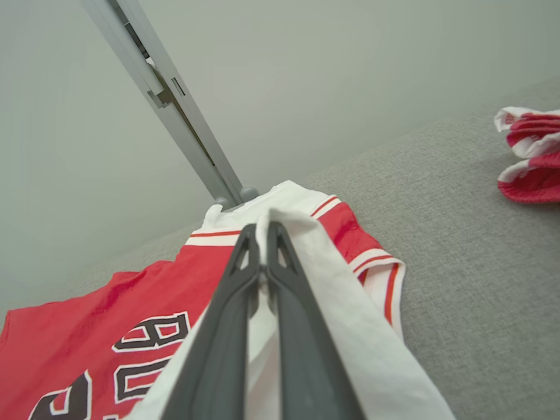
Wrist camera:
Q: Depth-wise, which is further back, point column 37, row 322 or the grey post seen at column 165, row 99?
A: grey post seen at column 165, row 99
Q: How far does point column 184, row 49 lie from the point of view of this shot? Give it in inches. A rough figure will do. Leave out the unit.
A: 19
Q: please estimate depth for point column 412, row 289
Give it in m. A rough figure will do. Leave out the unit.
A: 0.17
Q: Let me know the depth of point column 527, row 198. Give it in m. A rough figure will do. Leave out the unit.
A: 0.18
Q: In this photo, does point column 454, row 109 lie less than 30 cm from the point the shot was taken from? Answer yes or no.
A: No.
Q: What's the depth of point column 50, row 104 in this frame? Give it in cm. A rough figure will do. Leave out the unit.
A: 51
